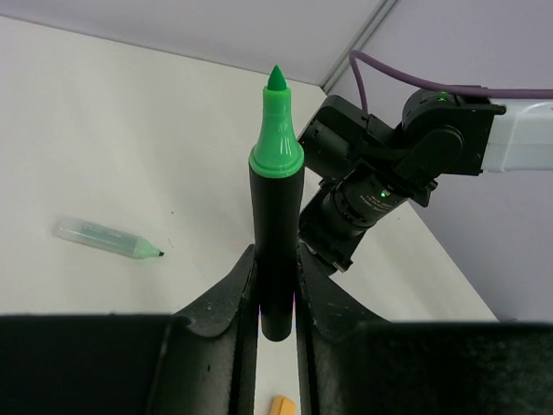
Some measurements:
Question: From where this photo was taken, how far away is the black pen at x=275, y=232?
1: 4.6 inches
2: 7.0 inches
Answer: 1

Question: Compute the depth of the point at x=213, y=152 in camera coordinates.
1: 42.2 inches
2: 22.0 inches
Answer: 2

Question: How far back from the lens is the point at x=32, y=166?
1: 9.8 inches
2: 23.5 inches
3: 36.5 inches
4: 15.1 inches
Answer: 4

